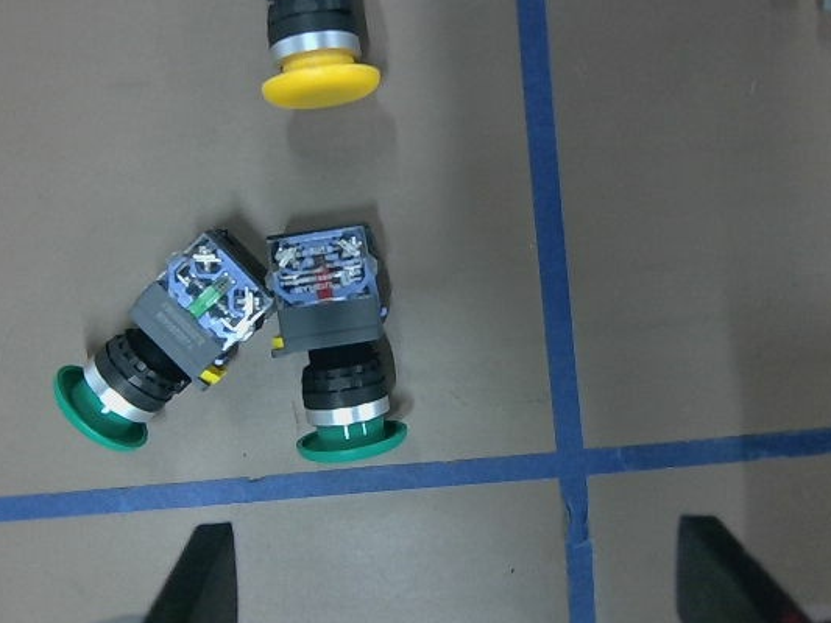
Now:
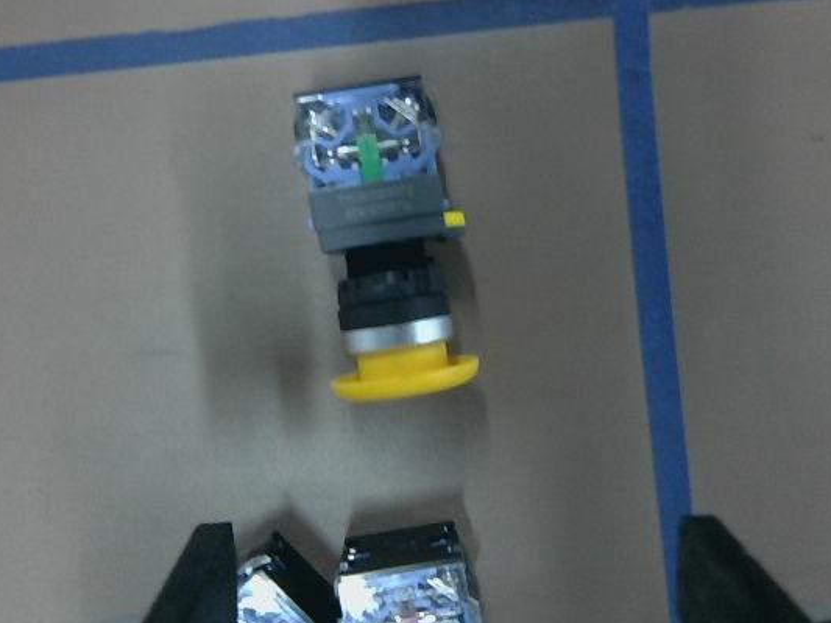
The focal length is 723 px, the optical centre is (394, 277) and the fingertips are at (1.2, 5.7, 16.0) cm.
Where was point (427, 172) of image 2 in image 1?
out of view
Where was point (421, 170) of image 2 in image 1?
out of view
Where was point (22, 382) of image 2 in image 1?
[23, 107]
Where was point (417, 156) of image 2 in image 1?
out of view
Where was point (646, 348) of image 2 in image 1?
[526, 82]
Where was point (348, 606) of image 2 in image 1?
[275, 261]
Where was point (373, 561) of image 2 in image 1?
[297, 235]
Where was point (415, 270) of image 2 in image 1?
out of view
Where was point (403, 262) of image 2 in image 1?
out of view
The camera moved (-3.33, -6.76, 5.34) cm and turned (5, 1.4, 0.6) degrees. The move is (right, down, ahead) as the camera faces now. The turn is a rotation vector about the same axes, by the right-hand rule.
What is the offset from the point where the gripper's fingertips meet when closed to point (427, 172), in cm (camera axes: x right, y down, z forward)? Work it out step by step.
In image 1: out of view, so can't triangulate
Depth by eye ≈ 17.9 cm
Right of the camera = (x − centre x) × depth ÷ focal length = (427 − 394) × 17.9 ÷ 723 = 0.8 cm
Down from the camera = (y − centre y) × depth ÷ focal length = (172 − 277) × 17.9 ÷ 723 = -2.6 cm
From the fingertips = (right, down, depth) − fingertips = (0.8, -2.6, 17.9) − (1.2, 5.7, 16.0) = (-0.4, -8.3, 1.9) cm
Between the fingers? no
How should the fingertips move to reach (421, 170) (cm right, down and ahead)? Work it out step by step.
In image 1: out of view, so can't triangulate
Depth by eye ≈ 17.9 cm
Right of the camera = (x − centre x) × depth ÷ focal length = (421 − 394) × 17.9 ÷ 723 = 0.7 cm
Down from the camera = (y − centre y) × depth ÷ focal length = (170 − 277) × 17.9 ÷ 723 = -2.6 cm
From the fingertips = (right, down, depth) − fingertips = (0.7, -2.6, 17.9) − (1.2, 5.7, 16.0) = (-0.5, -8.3, 1.9) cm
Between the fingers? no
